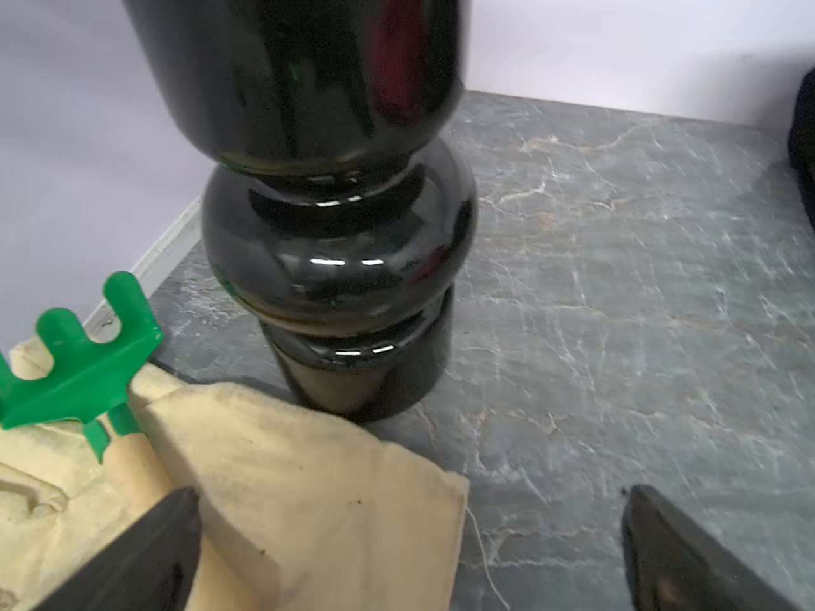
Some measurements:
can u tell if the cream cloth glove is left or right of gripper
A. left
B. right
-> A
how far is the black vase in front of gripper along the direction its pointing
A. 3.4 cm
B. 2.1 cm
-> A
Is the black vase left or right of the gripper, and by how much (cm)?
-> Left: 2.0 cm
